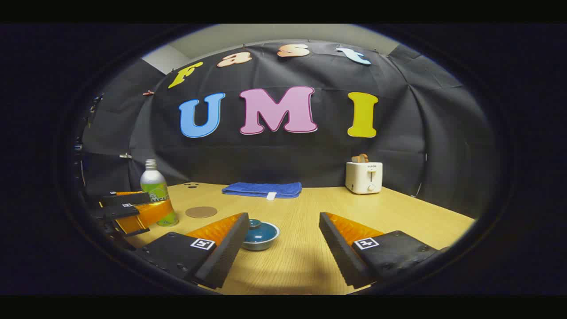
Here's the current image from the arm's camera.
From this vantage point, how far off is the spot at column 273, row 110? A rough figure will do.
~64 cm.

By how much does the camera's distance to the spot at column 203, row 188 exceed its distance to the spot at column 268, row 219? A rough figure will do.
~32 cm.

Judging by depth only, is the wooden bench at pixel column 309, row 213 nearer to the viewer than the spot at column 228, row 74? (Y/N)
Y.

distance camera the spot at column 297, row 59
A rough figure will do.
~58 cm.

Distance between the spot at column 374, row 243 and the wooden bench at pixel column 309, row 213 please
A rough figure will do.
~34 cm.

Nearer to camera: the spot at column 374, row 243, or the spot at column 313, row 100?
The spot at column 374, row 243.

